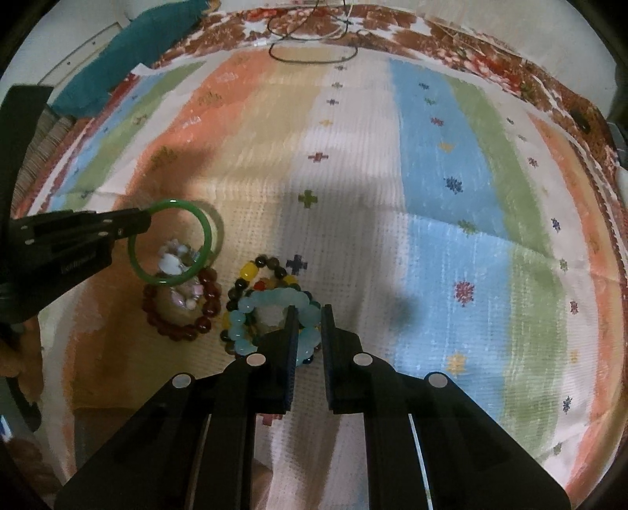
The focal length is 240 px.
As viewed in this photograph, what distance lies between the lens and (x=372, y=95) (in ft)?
0.914

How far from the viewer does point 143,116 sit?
0.297m

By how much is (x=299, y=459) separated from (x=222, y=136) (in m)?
0.332

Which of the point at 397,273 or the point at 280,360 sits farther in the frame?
the point at 397,273

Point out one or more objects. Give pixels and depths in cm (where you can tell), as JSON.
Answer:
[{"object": "multicoloured bead bracelet", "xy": [252, 274]}, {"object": "pale blue bead bracelet", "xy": [274, 300]}, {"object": "dark red bead bracelet", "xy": [207, 307]}, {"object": "striped cloth", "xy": [431, 176], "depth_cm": 21.8}, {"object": "white-and-pink bead bracelet", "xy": [175, 263]}]

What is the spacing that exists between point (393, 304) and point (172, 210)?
22.3 cm

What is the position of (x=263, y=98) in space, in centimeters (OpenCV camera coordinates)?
(-6.9, -22.1, 28.0)

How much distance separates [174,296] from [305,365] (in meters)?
0.120

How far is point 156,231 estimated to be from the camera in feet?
0.667

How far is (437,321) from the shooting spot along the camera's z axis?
0.163 m

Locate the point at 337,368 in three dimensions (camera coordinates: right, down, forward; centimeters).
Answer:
(0.8, 3.9, 7.7)

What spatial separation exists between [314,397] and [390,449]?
121 mm

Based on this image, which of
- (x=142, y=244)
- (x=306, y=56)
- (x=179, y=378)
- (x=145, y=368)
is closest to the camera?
(x=179, y=378)

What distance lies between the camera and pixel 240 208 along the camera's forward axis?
0.207m

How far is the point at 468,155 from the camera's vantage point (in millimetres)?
234

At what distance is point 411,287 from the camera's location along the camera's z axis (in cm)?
17.2

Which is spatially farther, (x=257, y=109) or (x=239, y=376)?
(x=257, y=109)

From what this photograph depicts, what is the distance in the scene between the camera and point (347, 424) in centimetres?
13.4
